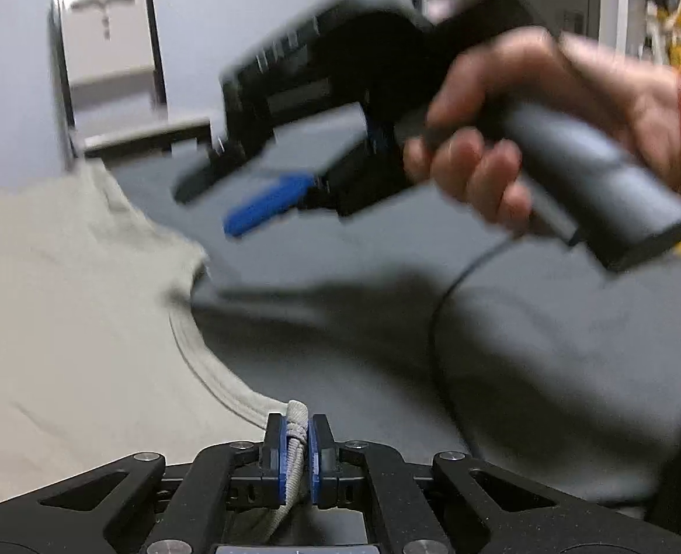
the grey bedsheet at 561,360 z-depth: 28.8 cm
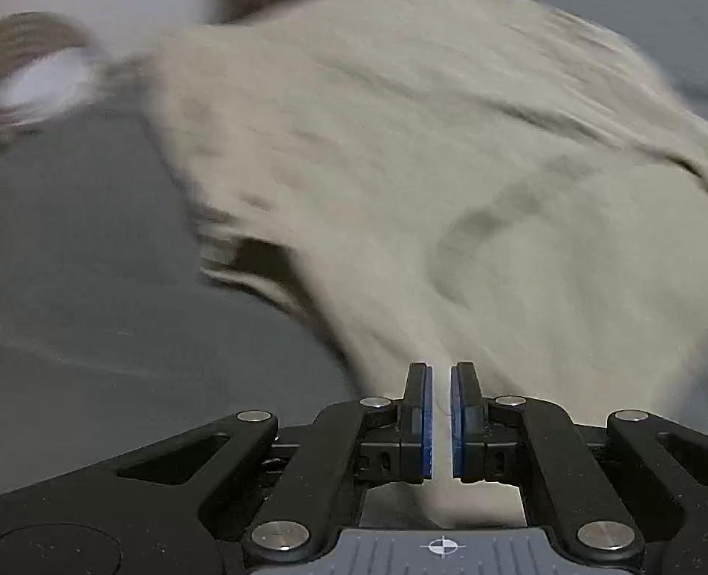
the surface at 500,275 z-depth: 31.2 cm
